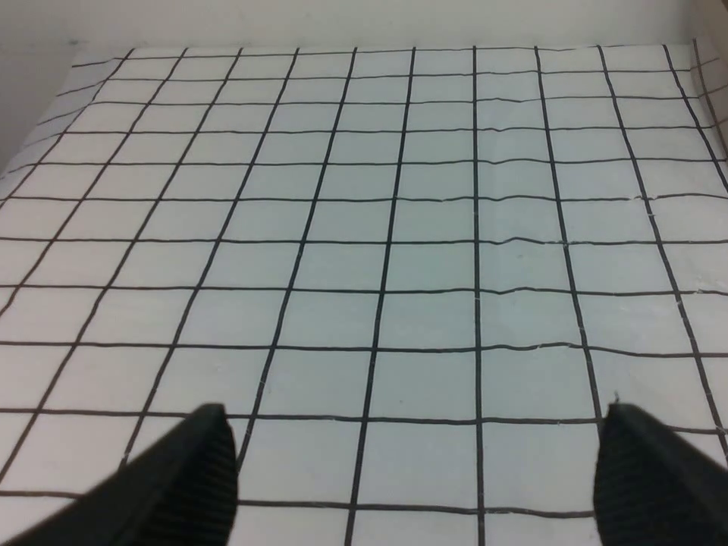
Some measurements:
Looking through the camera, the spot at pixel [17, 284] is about 36.9 cm away.
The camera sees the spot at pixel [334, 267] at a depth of 35.9 cm.
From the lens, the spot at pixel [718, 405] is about 27.3 cm away.
